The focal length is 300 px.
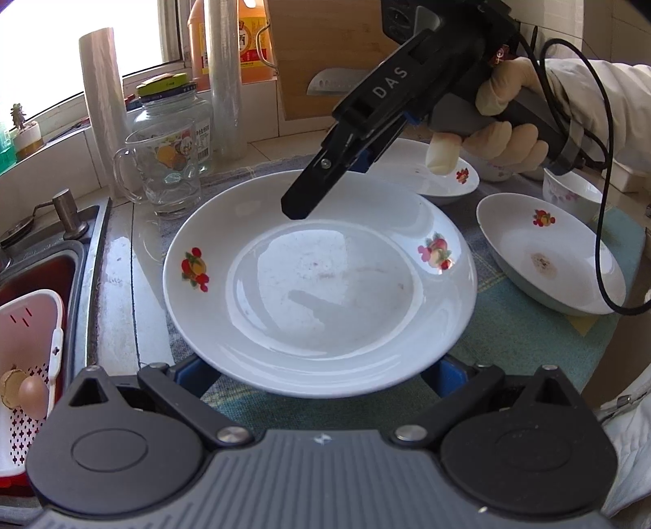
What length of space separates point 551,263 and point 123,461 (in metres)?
0.344

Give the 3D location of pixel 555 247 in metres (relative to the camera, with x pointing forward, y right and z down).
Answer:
(0.264, 0.259, -0.029)

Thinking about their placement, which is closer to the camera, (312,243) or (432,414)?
(432,414)

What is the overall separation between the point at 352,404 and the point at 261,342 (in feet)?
0.199

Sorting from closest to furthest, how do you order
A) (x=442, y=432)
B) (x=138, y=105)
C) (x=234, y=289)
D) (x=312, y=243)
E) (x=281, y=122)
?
(x=442, y=432), (x=234, y=289), (x=312, y=243), (x=138, y=105), (x=281, y=122)

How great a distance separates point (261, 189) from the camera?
0.688 feet

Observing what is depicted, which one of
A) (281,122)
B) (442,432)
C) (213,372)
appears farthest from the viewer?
(281,122)

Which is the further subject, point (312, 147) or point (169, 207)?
point (312, 147)

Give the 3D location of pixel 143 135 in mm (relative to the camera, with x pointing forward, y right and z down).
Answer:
(283, -209, -161)

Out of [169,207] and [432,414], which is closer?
[432,414]

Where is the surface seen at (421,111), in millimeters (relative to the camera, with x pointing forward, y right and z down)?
(159, 60, -98)

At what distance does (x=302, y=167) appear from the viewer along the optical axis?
15.08 inches

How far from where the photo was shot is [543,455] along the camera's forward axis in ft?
0.140

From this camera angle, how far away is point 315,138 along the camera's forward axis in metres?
0.495

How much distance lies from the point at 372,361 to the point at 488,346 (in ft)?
0.338

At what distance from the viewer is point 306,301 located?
0.560 ft

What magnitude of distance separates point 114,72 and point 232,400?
1.358ft

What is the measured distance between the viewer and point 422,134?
52.5 cm

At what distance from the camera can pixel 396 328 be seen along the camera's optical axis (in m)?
0.163

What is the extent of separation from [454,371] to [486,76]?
0.180 metres

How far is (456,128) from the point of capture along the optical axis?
0.158 metres

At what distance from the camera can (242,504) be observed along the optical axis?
0.132 ft
